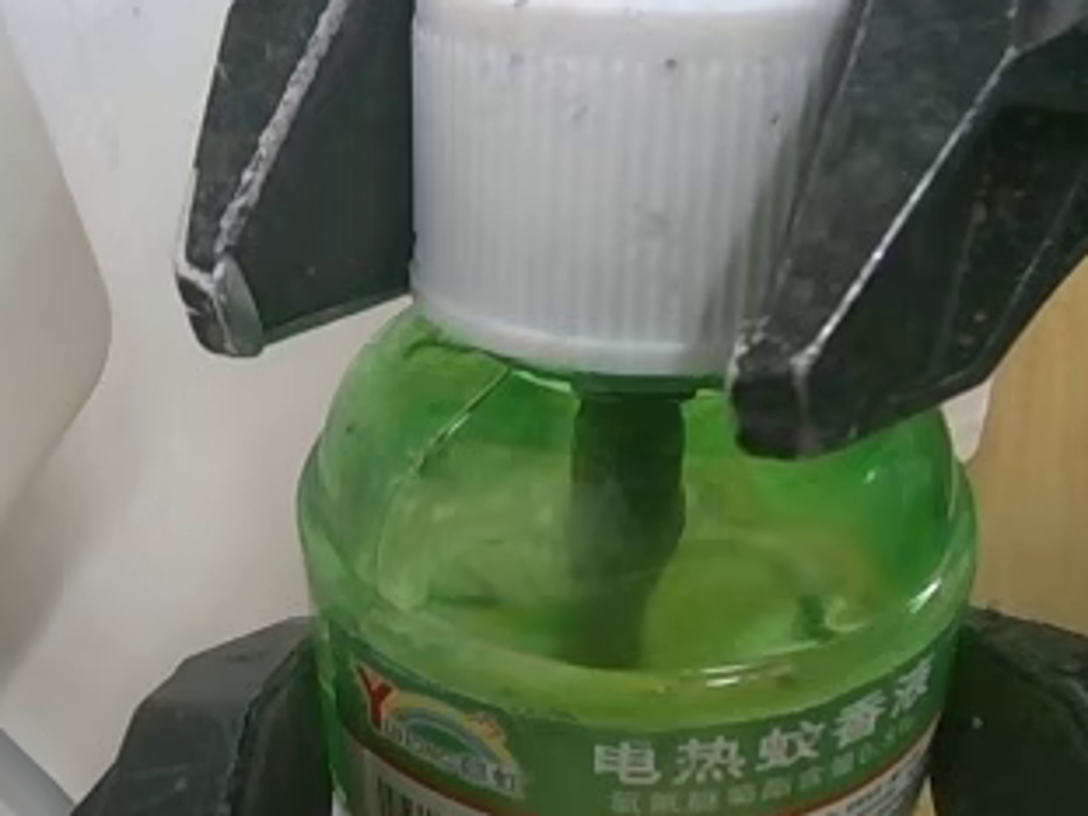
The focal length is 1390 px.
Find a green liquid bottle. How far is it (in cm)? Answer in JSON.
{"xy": [638, 660], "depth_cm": 7.3}
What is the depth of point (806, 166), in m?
0.062
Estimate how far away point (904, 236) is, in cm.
6.1
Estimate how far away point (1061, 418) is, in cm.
46.0
